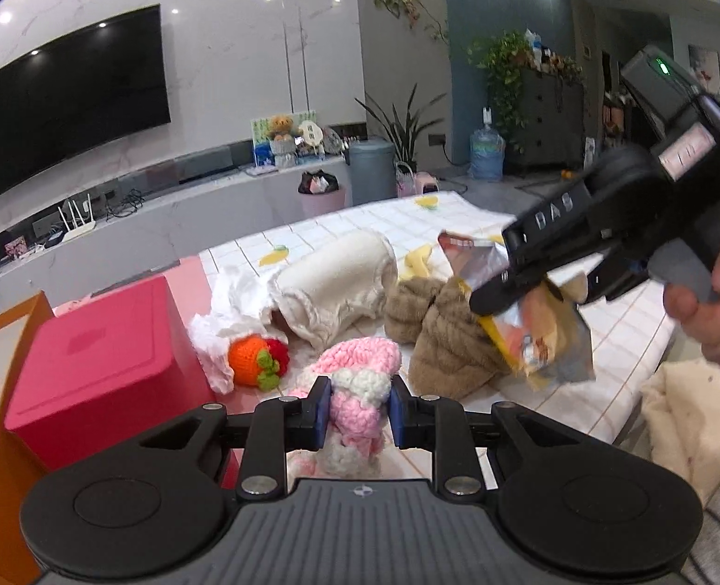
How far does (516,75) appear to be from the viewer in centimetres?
210.8

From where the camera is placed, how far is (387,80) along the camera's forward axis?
6.457ft

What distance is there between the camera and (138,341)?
0.515ft

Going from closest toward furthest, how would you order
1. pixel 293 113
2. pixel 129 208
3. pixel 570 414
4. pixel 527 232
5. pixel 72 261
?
1. pixel 527 232
2. pixel 570 414
3. pixel 72 261
4. pixel 129 208
5. pixel 293 113

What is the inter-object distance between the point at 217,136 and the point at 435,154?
1.556 metres

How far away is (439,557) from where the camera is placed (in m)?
0.043

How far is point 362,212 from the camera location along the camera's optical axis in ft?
2.111

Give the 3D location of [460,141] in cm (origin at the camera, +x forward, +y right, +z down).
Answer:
(245.7, 77.7, -118.4)

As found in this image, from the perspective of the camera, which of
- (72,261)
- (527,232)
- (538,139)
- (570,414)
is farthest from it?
(538,139)

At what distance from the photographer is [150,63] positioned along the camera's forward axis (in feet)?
3.865

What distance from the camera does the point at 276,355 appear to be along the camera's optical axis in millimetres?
285

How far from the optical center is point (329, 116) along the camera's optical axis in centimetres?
190.5

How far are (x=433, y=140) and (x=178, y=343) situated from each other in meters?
2.545

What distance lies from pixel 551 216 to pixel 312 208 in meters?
1.412

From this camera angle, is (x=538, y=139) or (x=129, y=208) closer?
(x=129, y=208)

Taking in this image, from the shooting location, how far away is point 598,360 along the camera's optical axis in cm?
27.2

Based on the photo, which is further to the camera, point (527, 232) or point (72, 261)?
point (72, 261)

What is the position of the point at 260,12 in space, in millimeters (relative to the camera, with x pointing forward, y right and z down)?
(1390, -548, -1544)

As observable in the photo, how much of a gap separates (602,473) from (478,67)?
2.941 meters

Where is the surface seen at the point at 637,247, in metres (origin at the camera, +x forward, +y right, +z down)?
(0.132, 0.138, -0.024)

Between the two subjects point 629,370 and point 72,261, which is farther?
point 72,261

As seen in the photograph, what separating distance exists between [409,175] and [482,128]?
3.326 feet

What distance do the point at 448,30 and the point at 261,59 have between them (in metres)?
1.403
